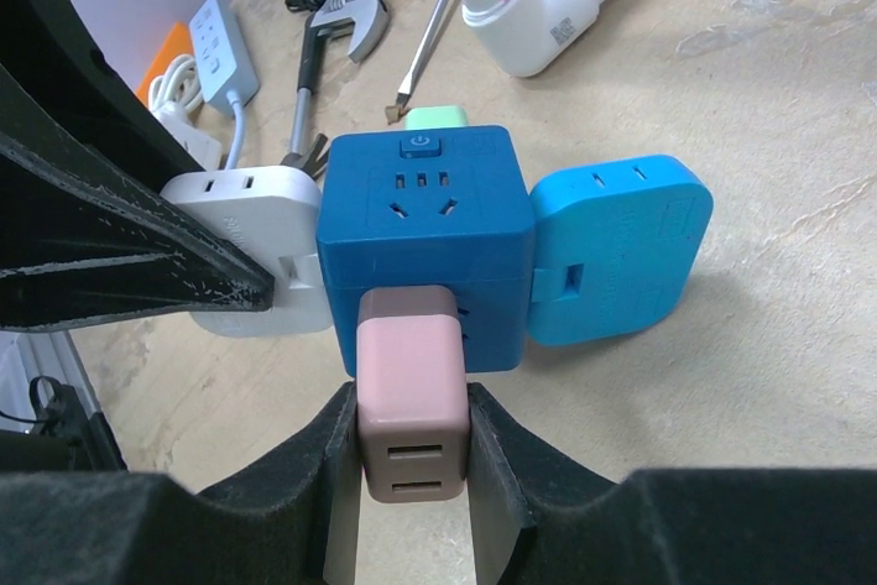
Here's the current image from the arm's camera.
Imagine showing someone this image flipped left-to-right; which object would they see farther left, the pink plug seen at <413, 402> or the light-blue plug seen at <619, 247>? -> the light-blue plug
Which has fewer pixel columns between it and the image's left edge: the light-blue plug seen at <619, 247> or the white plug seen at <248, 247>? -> the white plug
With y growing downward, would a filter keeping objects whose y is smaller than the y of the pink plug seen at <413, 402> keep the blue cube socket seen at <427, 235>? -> yes
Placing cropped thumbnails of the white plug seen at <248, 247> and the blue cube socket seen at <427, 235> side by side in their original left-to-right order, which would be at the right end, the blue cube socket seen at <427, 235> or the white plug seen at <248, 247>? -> the blue cube socket
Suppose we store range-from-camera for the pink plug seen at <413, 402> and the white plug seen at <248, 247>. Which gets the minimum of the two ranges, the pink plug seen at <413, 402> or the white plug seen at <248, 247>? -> the pink plug
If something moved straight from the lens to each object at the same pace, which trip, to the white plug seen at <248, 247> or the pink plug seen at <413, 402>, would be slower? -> the white plug
